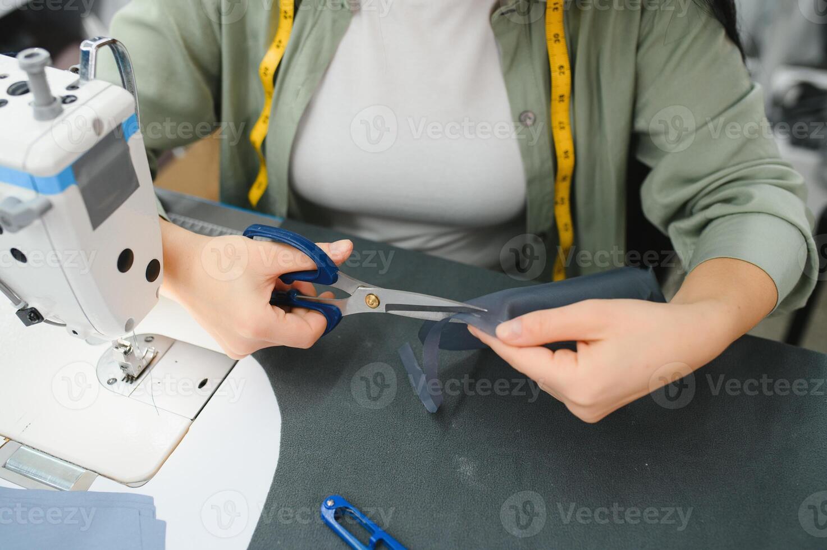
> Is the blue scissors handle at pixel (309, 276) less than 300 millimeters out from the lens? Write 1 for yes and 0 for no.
0
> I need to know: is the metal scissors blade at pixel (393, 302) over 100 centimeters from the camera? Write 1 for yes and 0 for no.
0
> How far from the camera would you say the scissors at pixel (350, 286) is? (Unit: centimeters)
68.9 centimeters.
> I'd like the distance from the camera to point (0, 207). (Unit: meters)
0.523 meters.
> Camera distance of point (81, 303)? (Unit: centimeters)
59.7 centimeters.
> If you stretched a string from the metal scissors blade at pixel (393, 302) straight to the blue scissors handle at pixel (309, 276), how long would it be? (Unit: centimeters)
7.0 centimeters.
